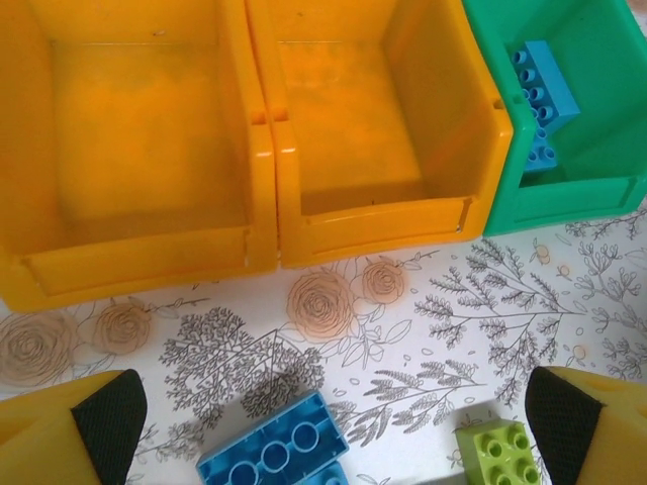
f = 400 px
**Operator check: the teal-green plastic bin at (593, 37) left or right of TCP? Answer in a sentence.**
Horizontally, the teal-green plastic bin at (593, 37) is offset from the gripper to the right.

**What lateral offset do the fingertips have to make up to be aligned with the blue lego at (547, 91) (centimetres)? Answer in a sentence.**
I need to move sideways to line up with the blue lego at (547, 91), and the move is 15.1 cm right.

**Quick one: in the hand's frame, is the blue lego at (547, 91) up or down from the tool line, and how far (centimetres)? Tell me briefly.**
Move the gripper 4.8 cm up.

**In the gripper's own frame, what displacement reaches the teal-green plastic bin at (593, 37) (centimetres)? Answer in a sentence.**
Move the gripper 17.8 cm right, 8.2 cm up and 22.9 cm forward.

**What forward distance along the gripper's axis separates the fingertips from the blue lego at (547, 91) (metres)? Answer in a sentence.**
To be level with the blue lego at (547, 91), the gripper must still advance 0.222 m.

